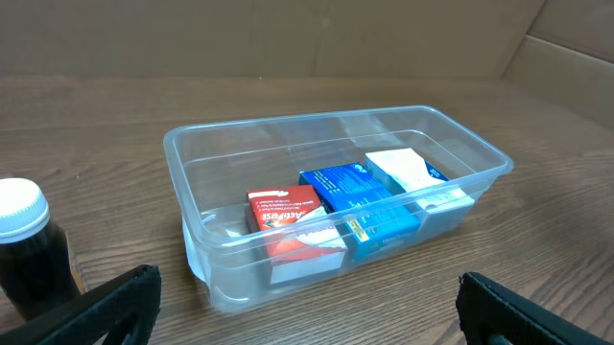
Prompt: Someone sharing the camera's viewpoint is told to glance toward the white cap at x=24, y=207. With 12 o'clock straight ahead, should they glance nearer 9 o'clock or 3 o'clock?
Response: 9 o'clock.

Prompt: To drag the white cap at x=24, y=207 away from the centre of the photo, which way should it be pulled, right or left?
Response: Left.

